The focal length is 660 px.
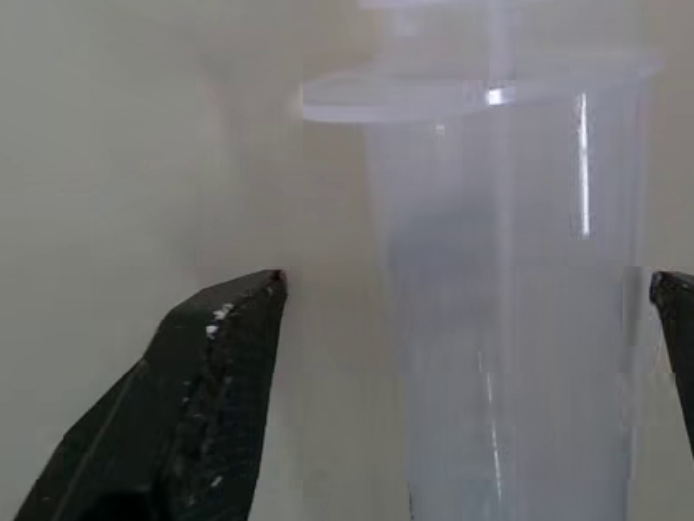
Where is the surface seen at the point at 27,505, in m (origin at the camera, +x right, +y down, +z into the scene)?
(-0.029, 0.023, 0.063)

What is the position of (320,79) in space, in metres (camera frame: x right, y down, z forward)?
(-0.004, -0.027, 0.097)

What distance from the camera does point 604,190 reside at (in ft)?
0.306

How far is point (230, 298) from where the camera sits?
0.085 meters

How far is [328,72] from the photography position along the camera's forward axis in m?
0.096

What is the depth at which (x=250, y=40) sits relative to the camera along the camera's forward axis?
95 millimetres

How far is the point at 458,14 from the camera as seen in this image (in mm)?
91

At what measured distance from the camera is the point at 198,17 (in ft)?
0.306

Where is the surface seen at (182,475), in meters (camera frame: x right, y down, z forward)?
(-0.015, 0.020, 0.064)

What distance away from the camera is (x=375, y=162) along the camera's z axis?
96 millimetres

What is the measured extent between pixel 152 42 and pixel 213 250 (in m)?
0.031

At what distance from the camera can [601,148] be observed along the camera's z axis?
3.61 inches

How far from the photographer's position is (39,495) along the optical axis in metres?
0.064
